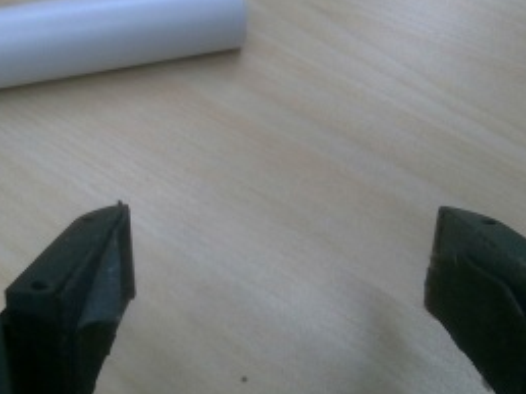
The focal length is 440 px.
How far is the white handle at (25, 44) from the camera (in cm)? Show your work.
True span ≈ 2.6 cm
Edges: (19, 4), (32, 82)
Span in the image = sqrt((32 - 19)^2 + (82 - 4)^2) = 79 px
Distance = focal length * true span / span in the image = 440 * 2.6 / 79 = 14.5 cm
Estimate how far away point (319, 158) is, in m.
0.148
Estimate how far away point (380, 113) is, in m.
0.157
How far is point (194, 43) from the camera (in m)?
0.152
